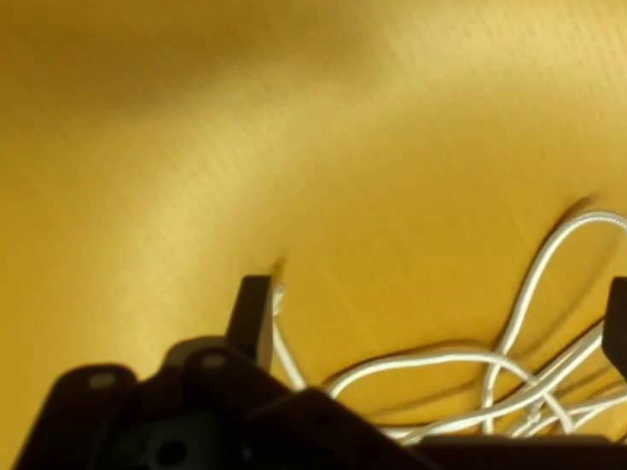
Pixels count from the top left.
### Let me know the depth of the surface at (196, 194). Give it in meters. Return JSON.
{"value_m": 0.316}

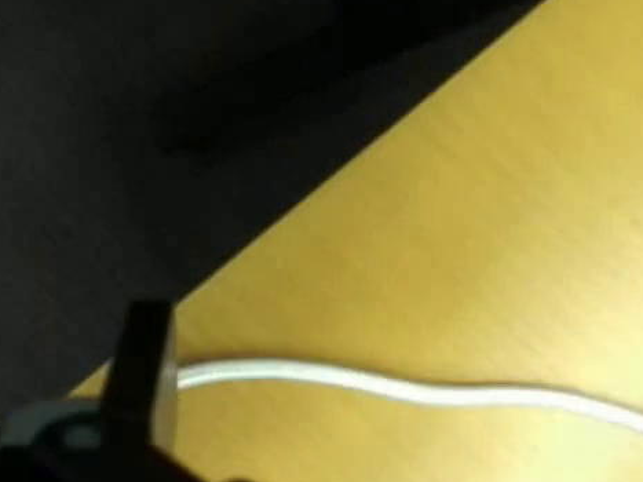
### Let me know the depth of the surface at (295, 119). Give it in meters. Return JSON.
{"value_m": 1.317}

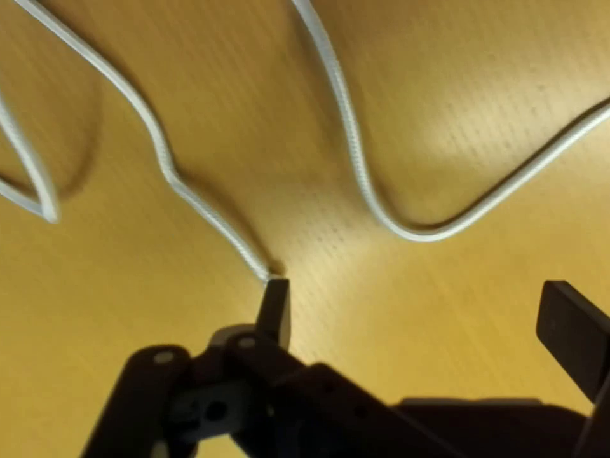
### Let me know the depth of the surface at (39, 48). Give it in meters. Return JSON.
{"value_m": 0.231}

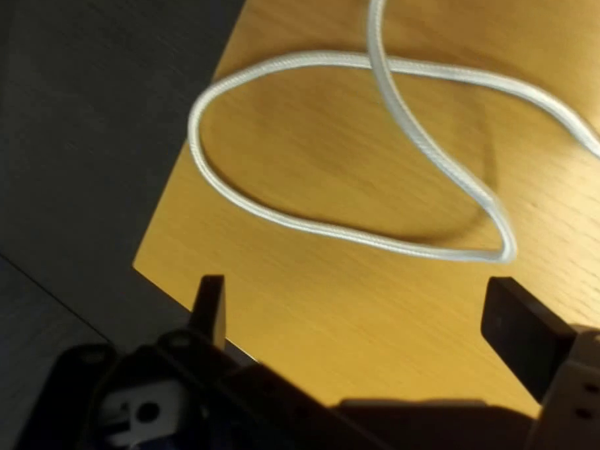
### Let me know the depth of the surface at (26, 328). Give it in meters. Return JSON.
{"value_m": 1.959}

